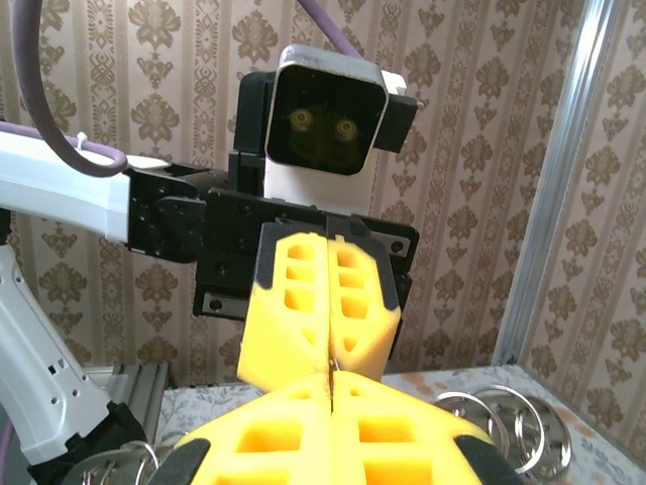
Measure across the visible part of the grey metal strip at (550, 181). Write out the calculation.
Physical span ≈ 5.2 cm
Opposite edges: (540, 178), (567, 186)
Span in pixels = √((567 - 540)² + (186 - 178)²) = 28 px
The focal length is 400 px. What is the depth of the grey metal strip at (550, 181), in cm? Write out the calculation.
Distance = focal length · physical span / span in pixels = 400 · 5.2 / 28 = 74.3 cm
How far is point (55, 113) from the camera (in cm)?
55.7
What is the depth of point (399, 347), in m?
0.838
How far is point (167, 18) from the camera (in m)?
0.557
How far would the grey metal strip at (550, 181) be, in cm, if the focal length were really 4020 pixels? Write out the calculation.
Distance = focal length · physical span / span in pixels = 4020 · 5.2 / 28 = 746.6 cm
